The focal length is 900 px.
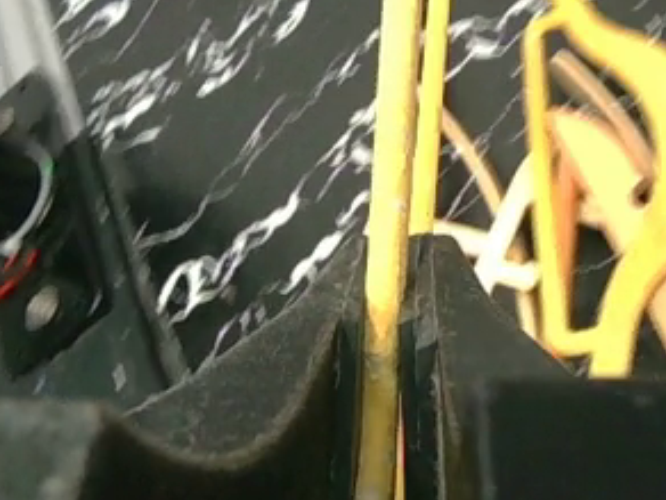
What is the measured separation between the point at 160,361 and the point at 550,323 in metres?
0.215

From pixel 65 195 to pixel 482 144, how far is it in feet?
0.840

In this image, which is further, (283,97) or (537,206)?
(283,97)

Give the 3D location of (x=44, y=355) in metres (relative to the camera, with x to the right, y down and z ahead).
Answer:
(-0.147, 0.052, 0.492)

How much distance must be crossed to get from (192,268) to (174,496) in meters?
0.417

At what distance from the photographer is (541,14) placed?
0.391 m

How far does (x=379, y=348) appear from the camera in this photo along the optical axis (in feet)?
0.387

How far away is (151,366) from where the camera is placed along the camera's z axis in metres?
0.456

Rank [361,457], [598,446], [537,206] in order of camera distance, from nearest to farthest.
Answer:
1. [598,446]
2. [361,457]
3. [537,206]

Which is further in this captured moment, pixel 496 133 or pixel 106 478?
pixel 496 133

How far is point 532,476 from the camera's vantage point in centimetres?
3.9

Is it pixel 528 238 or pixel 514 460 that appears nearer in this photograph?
pixel 514 460

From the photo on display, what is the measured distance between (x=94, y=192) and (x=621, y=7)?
0.303 meters

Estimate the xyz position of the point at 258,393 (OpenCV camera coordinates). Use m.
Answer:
(-0.006, 0.012, 0.083)

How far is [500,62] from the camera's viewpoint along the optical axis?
39.6 centimetres

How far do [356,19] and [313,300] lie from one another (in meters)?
0.367

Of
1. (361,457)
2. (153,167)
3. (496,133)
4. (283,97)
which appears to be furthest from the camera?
(153,167)

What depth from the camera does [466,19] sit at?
0.416 metres

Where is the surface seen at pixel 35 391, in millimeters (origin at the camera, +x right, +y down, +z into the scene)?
(-150, 71, 490)

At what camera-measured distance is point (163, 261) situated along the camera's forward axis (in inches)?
18.57

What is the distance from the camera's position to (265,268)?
0.432 metres

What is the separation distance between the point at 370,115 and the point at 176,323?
137mm

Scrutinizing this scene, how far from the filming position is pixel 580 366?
0.300m
